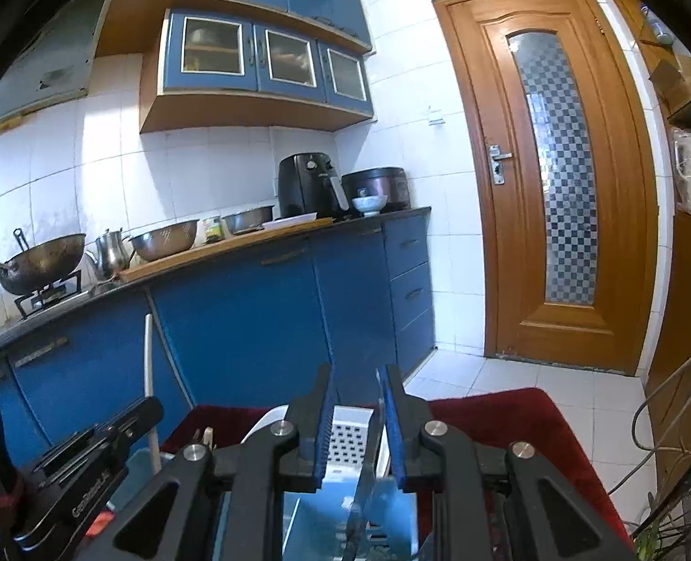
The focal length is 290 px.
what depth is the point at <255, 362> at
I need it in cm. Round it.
About 71 cm.
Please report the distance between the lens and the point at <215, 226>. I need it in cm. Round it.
About 104 cm.
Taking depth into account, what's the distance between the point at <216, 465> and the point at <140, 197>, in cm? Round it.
About 114 cm.
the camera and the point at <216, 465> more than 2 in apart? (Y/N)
Y.
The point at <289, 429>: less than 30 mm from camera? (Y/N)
N.
